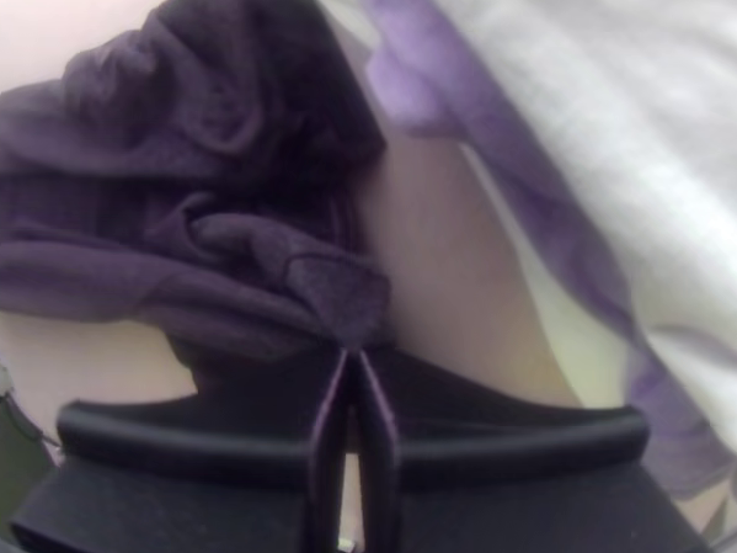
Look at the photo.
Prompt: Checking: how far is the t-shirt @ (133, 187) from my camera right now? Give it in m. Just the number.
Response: 0.228

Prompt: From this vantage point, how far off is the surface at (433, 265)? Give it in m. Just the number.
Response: 0.218

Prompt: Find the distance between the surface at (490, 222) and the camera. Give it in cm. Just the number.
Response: 20.1

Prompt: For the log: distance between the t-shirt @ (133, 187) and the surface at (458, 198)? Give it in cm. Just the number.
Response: 19.1

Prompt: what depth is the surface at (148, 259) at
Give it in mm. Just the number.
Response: 229

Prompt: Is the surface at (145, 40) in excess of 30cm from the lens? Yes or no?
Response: No.

